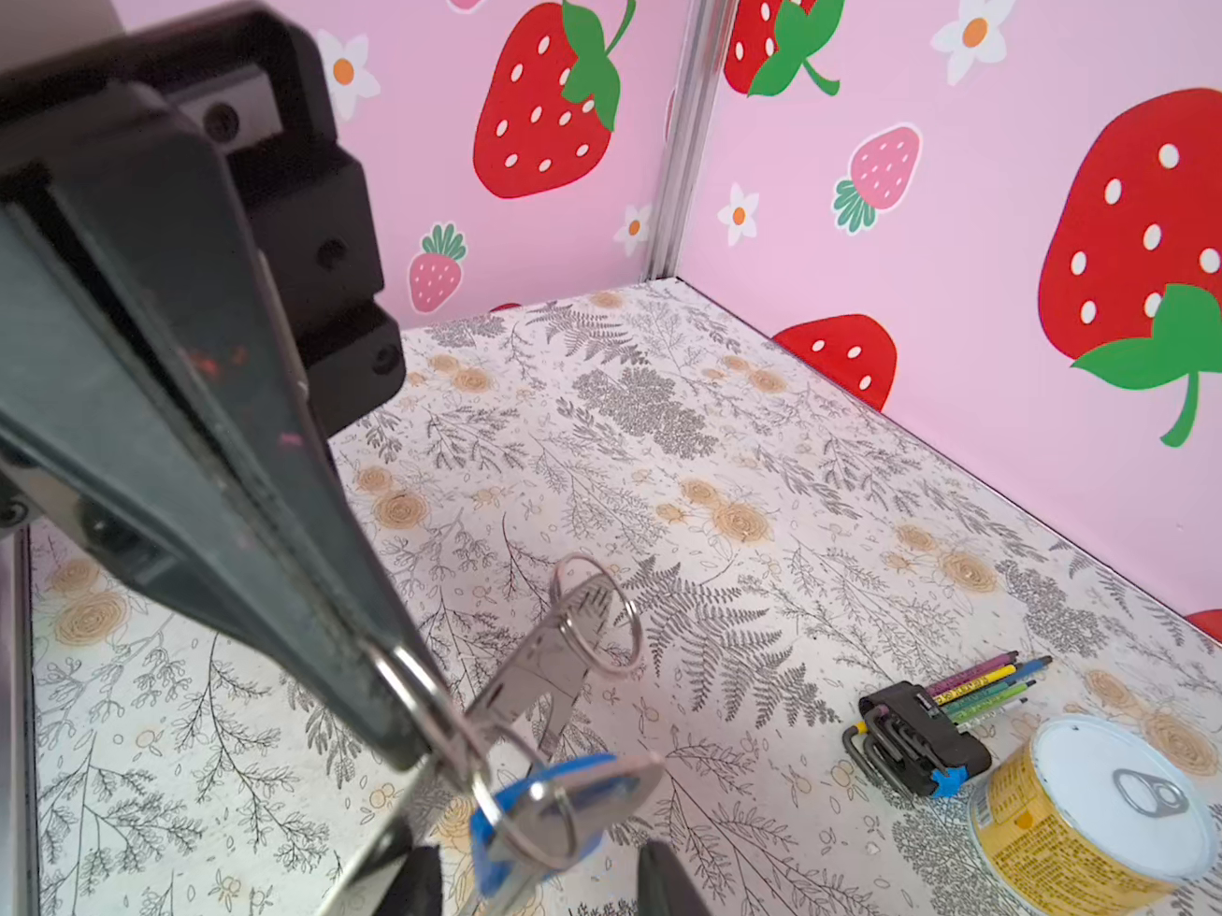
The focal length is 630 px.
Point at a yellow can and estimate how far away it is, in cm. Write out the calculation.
Location: (1095, 828)
Edges: (1015, 891), (1169, 761)
Apparent size = √((1169 − 1015)² + (891 − 761)²) = 202 px
True size ≈ 9.5 cm
Depth = focal length × true size / apparent size = 630 × 9.5 / 202 = 29.6 cm
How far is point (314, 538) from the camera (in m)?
0.074
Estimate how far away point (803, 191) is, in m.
0.671
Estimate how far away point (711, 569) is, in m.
0.457
